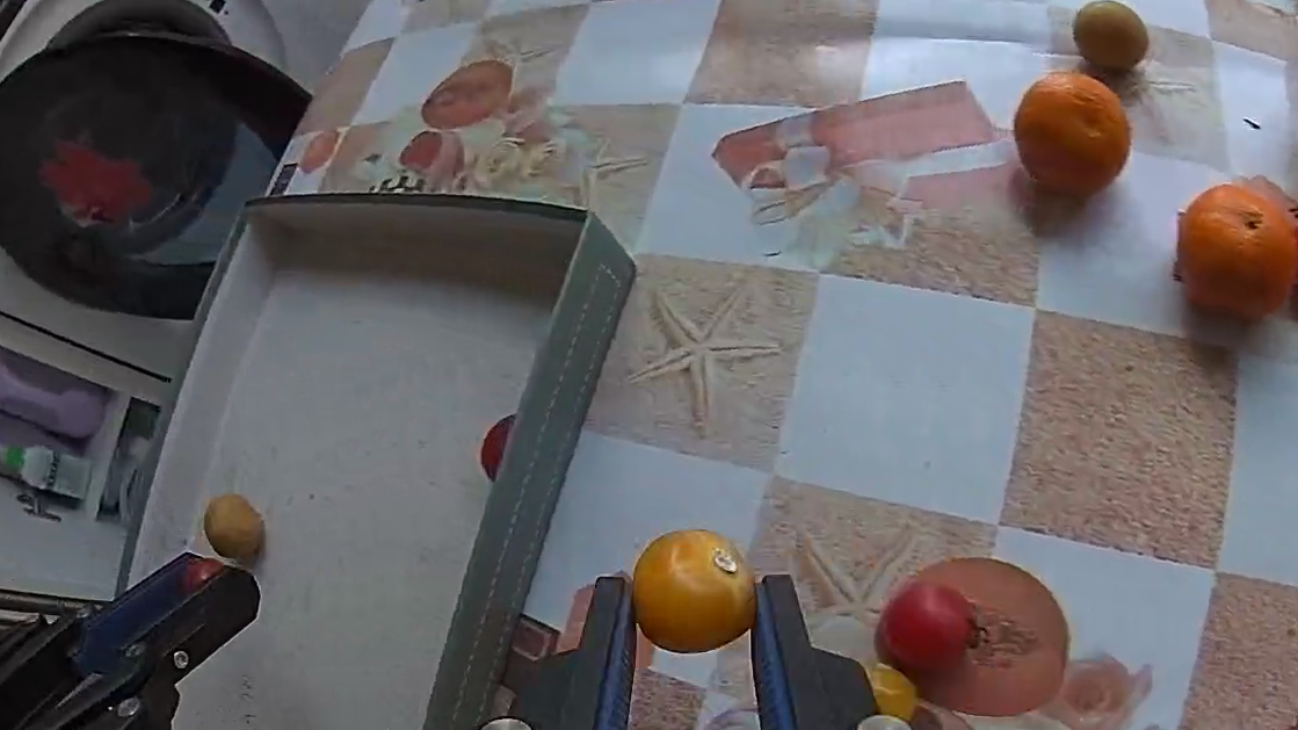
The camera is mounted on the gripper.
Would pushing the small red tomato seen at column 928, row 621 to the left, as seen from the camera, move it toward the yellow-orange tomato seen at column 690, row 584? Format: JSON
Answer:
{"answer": "yes"}
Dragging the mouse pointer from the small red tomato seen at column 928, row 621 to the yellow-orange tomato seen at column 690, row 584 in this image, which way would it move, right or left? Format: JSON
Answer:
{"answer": "left"}
